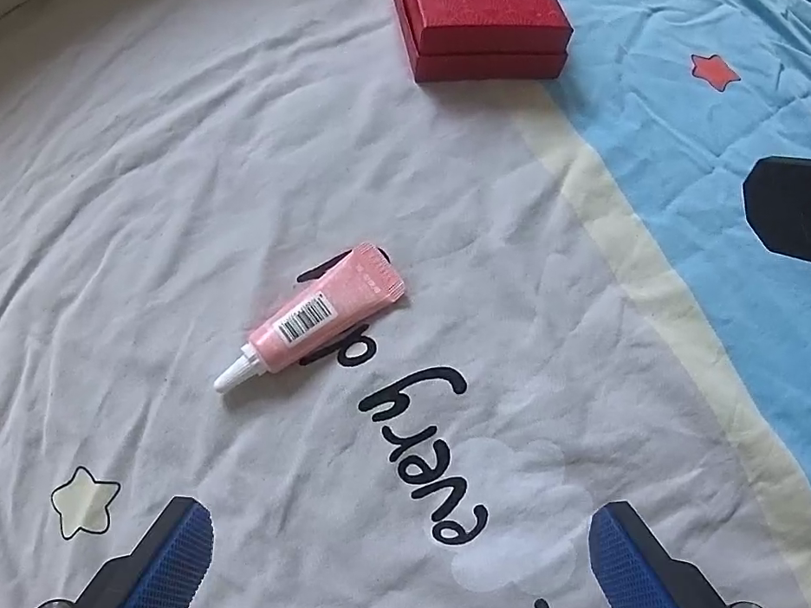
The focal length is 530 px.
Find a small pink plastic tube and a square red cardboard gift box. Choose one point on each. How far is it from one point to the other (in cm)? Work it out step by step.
Small pink plastic tube: at (360, 287), depth ~ 18.9 cm
Square red cardboard gift box: at (475, 9), depth ~ 18.8 cm
Gap in the image plane ~ 13.0 cm
Depth gap = 18.9 - 18.8 = 0.1 cm
Total distance = sqrt(gap in the image plane**2 + depth gap**2) = sqrt(13.0**2 + 0.1**2) = 13.0 cm
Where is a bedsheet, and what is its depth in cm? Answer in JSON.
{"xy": [66, 60], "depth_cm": 21.7}
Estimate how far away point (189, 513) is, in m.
0.106
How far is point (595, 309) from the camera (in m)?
0.196
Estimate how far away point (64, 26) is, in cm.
22.3
